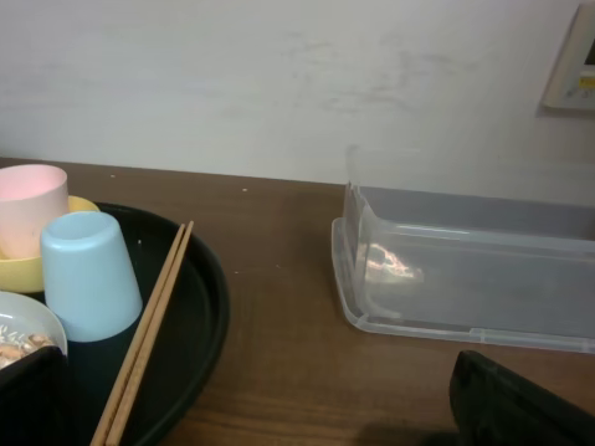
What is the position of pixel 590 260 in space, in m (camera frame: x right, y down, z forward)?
(0.211, 0.027, 0.313)

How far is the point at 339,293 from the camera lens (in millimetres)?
390

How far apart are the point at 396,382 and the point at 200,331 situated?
0.520ft

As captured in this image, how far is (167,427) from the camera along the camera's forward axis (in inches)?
9.19

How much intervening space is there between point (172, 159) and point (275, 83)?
196 millimetres

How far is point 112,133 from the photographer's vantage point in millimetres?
588

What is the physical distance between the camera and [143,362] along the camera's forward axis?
280 millimetres

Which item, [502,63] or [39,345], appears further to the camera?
[502,63]

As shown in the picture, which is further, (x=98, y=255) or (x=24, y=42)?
(x=24, y=42)

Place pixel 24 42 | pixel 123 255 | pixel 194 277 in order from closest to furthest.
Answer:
pixel 123 255 → pixel 194 277 → pixel 24 42

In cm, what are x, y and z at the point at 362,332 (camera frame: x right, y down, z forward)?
(5.4, 9.4, 35.4)

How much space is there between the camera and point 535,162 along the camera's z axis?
0.610 metres

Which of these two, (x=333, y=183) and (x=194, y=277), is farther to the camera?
(x=333, y=183)

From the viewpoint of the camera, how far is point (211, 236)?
46.6cm

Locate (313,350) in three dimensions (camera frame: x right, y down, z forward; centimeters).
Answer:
(1.2, 10.3, 32.9)

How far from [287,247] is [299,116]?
0.215 metres

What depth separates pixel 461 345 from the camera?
1.158ft

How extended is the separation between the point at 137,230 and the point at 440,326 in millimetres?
325

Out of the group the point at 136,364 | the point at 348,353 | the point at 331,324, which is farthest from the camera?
the point at 331,324

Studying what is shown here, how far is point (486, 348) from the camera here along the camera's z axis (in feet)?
1.157

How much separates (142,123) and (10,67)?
0.202 meters

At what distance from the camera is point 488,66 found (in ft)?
1.784

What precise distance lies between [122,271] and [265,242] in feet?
0.627
